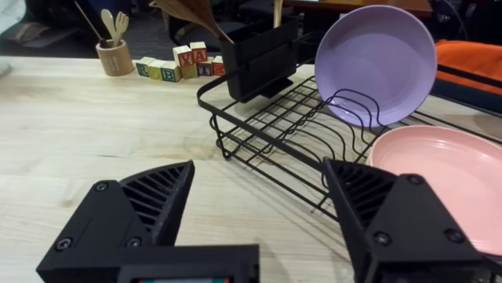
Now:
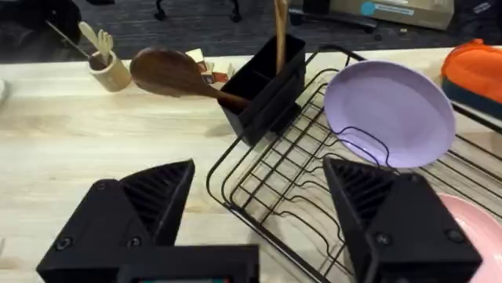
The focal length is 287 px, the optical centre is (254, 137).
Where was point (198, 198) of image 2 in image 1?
[182, 148]
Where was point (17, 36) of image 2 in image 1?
hidden
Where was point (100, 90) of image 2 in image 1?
[100, 74]
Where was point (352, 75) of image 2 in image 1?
[342, 35]
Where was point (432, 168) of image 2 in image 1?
hidden
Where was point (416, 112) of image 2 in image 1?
[399, 59]
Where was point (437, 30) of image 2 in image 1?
hidden
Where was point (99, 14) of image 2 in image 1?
hidden
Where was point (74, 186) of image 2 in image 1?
[47, 135]
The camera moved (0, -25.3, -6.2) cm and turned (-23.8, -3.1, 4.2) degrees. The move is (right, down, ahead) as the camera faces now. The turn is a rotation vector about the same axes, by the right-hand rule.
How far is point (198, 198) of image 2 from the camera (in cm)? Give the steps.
Same point in image 1: (182, 148)
Lens distortion: small
With the camera's turn undone = (182, 148) rotated by (23.8, 3.1, -4.2) degrees = (191, 29)
Shift in y = 29 - 198 = -169 px
Pixels from centre = 29 - 137 = -108 px
Depth = (focal length * move down - pixels from centre * move ahead) / shift = (287 * (-25.3) - (-108) * (-6.2)) / (-169) = (-7261.1 - 669.6) / (-169) = -7930.7 / (-169) = 46.9 cm
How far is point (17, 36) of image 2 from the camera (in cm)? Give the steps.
Same point in image 1: hidden, so can't triangulate
Estimated depth ≈ 119.3 cm
